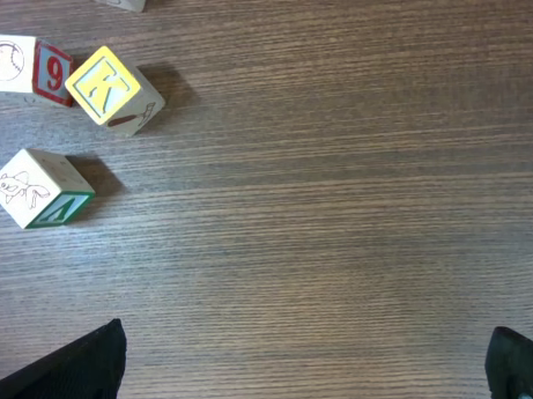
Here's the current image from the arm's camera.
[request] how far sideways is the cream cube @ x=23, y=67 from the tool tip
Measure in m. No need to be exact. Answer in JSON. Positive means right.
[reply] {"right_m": -0.15}
